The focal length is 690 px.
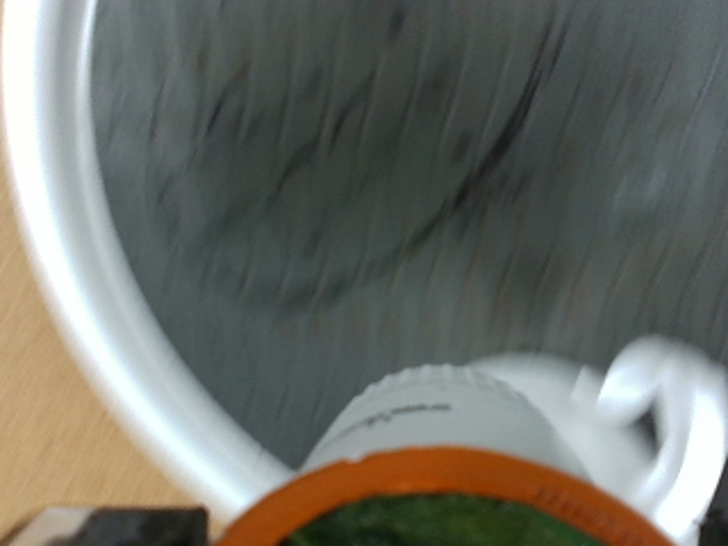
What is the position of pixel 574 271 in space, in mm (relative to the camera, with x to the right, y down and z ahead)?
(53, 0, 186)

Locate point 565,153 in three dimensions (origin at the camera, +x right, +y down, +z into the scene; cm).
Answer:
(4.7, -2.9, 17.2)

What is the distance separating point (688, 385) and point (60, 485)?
16.42 inches

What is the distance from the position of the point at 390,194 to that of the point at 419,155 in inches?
0.49

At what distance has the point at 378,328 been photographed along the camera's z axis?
19.2 cm

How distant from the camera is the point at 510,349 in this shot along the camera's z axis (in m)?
0.195

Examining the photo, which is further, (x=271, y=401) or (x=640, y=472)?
(x=271, y=401)

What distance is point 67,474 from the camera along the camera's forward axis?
1.426 ft

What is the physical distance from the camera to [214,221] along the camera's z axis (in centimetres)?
18.0

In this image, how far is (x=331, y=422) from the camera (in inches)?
8.03

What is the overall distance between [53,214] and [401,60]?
3.59 inches

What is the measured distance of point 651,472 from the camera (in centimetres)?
13.2

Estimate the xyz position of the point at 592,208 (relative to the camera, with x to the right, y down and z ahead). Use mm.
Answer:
(55, -16, 178)

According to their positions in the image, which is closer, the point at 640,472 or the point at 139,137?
the point at 640,472

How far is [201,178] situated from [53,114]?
3.6 cm

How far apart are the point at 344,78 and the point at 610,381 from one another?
9.3 centimetres

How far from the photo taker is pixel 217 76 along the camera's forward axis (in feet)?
0.541

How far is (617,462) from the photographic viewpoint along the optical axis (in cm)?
14.8

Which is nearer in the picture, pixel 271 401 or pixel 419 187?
pixel 419 187

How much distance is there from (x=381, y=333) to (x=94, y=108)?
0.303 ft

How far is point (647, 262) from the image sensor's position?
18.4 cm

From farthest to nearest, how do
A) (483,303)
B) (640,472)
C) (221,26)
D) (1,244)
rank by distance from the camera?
(1,244) > (483,303) > (221,26) > (640,472)

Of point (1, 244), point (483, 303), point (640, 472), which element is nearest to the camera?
point (640, 472)
